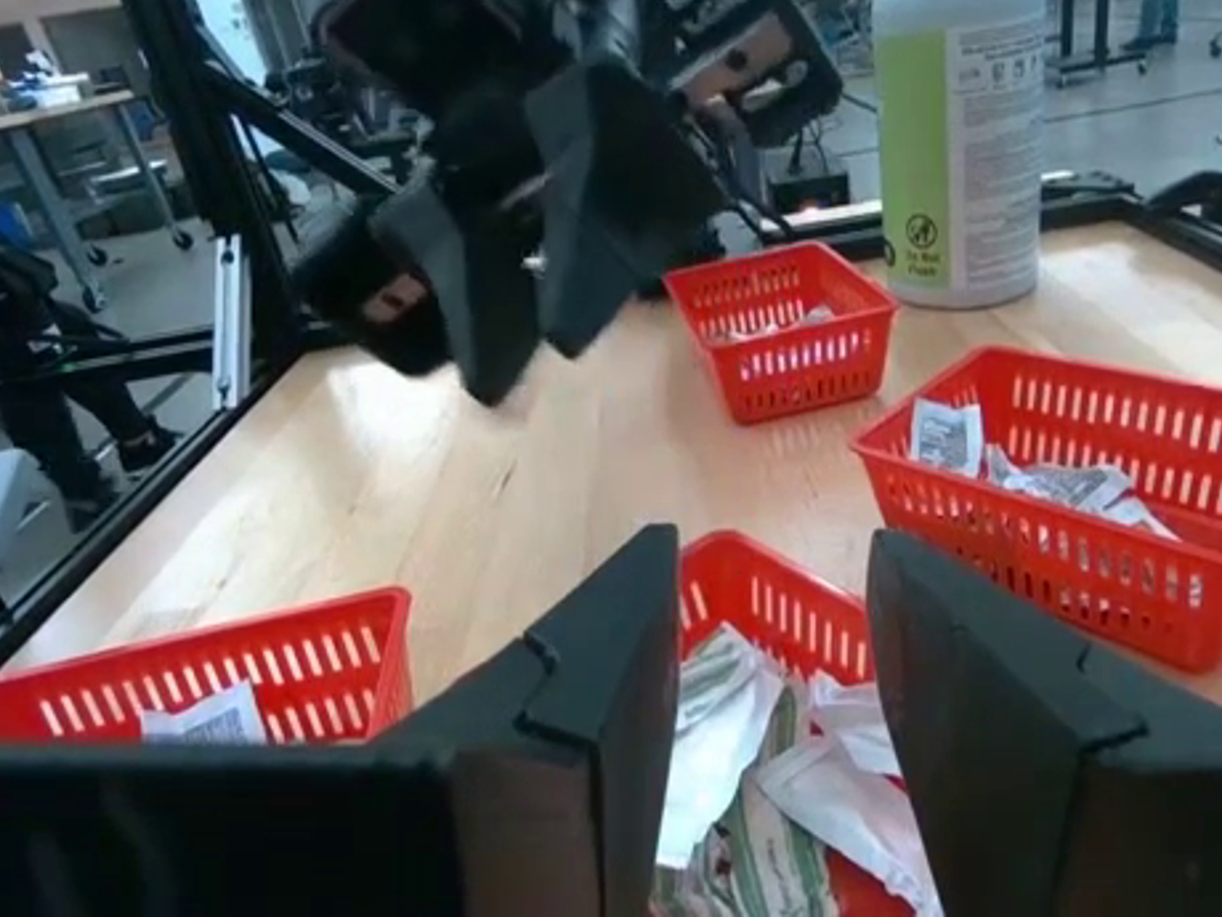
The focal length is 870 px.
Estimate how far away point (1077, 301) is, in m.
0.580
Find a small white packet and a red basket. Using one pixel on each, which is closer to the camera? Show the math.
Small white packet: pixel (224, 718), depth: about 28.7 cm
Red basket: pixel (808, 368), depth: about 48.9 cm
Compare the depths: 28.7 < 48.9
Closer to the camera: small white packet
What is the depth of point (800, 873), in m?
0.245
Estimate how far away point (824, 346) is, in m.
0.485
